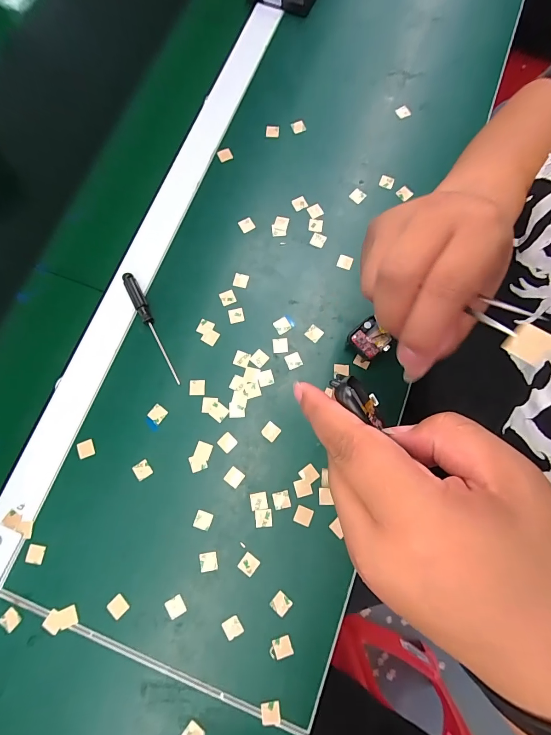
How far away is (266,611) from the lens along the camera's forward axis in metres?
0.304

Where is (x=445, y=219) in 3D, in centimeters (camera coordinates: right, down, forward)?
(8.6, -7.5, 17.1)

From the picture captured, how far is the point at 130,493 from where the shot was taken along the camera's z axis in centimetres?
32.7

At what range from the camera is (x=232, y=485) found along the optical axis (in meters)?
0.327

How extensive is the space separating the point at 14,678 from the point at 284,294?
431 millimetres

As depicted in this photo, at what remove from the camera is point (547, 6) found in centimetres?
67.5

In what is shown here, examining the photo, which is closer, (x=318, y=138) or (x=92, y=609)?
(x=92, y=609)

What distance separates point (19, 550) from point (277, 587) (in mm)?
242

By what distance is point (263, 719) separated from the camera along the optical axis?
28.3cm

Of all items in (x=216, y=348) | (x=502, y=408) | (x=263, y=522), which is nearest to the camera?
(x=502, y=408)

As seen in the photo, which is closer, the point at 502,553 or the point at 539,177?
the point at 502,553

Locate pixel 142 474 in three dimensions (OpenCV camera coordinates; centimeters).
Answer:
(-12.9, 10.4, 32.9)

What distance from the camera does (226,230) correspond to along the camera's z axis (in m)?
0.385

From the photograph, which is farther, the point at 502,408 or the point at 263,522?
the point at 263,522

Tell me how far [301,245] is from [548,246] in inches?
8.82

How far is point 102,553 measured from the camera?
1.036 ft

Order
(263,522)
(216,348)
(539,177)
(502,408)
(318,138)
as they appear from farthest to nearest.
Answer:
(318,138), (216,348), (263,522), (502,408), (539,177)

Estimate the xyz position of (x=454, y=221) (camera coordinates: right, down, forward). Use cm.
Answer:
(9.0, -7.3, 16.9)

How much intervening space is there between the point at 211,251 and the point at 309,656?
15.88 inches

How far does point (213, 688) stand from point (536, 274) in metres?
0.420

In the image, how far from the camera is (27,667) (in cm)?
29.5

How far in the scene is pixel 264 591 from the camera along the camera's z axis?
308mm

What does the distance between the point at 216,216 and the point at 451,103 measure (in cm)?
34.7
